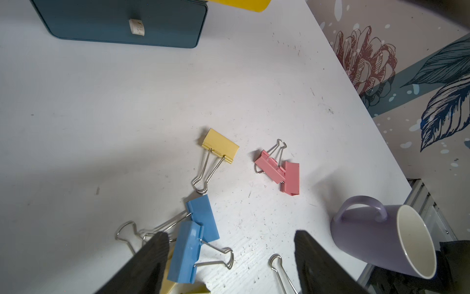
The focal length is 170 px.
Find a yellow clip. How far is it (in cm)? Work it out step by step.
Pixel: (216, 142)
Edge pixels: (205, 136), (235, 154)
Apparent size = sqrt((235 - 205)**2 + (154 - 136)**2) = 35 px
Real size ~ 5.0 cm
Distance = focal length * real size / apparent size = 170 * 5.0 / 35 = 24.3 cm
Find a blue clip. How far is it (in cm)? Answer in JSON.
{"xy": [198, 206], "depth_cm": 20.4}
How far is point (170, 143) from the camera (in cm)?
22.7
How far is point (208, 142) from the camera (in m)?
0.24
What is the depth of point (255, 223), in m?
0.24
